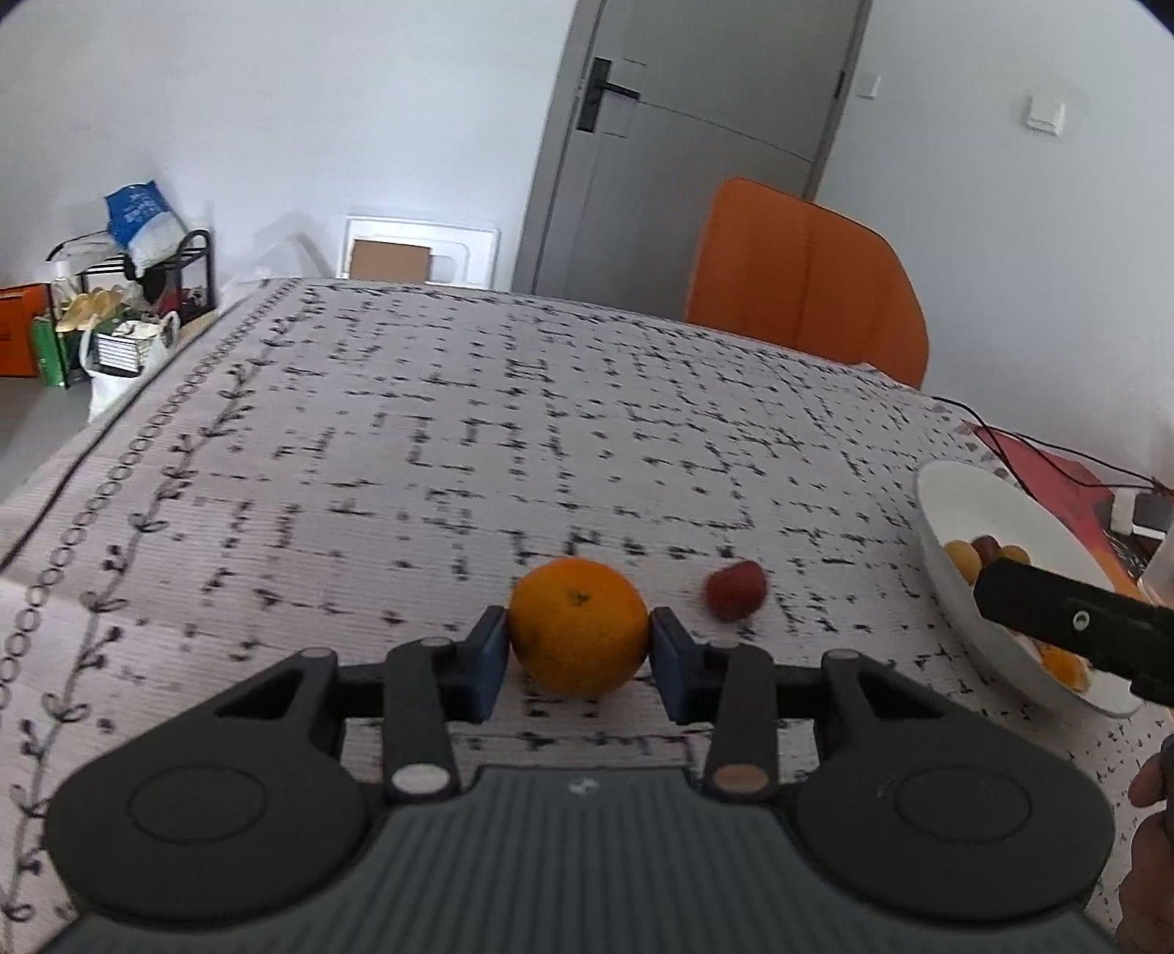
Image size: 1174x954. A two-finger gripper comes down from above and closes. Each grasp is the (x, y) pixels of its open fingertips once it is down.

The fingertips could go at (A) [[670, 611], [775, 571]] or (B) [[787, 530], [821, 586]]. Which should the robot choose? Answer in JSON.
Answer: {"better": "A", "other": "misses"}

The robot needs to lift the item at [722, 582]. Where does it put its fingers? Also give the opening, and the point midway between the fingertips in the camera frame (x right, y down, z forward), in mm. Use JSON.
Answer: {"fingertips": [[722, 564], [746, 633]], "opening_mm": 36, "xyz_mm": [58, 41, 202]}

